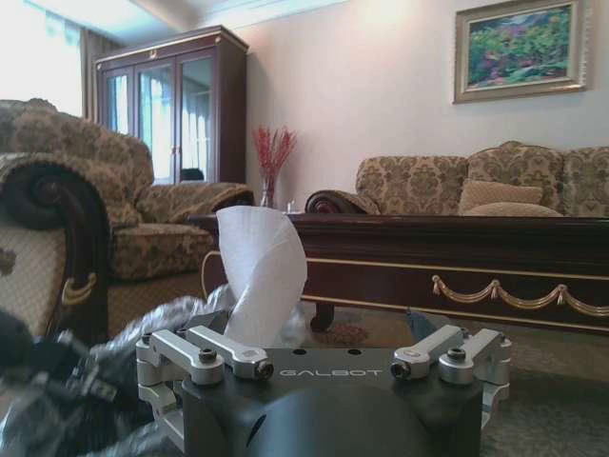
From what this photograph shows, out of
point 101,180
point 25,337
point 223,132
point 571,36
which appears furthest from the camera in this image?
point 223,132

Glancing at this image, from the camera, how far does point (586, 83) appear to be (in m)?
2.377

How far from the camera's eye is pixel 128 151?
2018 mm

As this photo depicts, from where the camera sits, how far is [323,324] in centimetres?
167.0

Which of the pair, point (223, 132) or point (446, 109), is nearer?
point (446, 109)

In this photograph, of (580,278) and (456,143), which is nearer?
(580,278)

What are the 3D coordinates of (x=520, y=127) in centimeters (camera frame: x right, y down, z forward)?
(151.2, -71.9, 254.3)

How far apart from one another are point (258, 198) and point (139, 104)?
1.464 metres

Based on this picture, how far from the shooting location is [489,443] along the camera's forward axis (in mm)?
830

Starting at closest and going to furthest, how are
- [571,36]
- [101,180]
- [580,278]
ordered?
[580,278], [101,180], [571,36]

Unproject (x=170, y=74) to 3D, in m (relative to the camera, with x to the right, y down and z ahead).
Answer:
(-1.154, -1.398, 3.301)

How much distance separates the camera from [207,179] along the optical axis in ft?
10.433

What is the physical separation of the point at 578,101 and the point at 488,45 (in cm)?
69.8

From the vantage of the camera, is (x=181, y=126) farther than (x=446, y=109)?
Yes

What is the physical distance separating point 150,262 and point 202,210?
0.467 meters

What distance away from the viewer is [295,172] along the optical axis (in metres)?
3.267

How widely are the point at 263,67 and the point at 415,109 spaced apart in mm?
1453

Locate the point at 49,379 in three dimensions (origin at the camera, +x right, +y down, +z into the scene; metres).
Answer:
(-0.195, 0.115, 0.287)

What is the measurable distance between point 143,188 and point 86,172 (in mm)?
403

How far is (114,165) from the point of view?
189.7 cm

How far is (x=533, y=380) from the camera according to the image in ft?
3.849

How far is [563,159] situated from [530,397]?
1.756m

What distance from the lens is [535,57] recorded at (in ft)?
8.147
